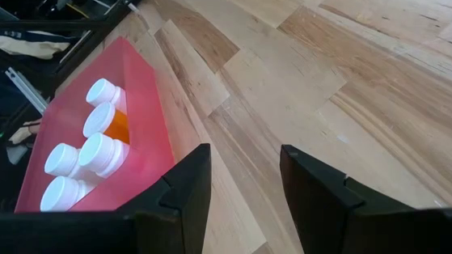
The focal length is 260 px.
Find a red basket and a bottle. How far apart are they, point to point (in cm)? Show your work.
Red basket: pixel (125, 188), depth ≈ 23.5 cm
Bottle: pixel (103, 152), depth ≈ 25.3 cm
Offset across the image ≈ 4.1 cm
Depth offset = 25.3 - 23.5 = 1.8 cm
Distance = √(offset across the image² + depth offset²) = √(4.1² + 1.8²) = 4.5 cm
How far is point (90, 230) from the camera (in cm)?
3.5
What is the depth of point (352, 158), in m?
0.18
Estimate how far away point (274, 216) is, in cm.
19.5
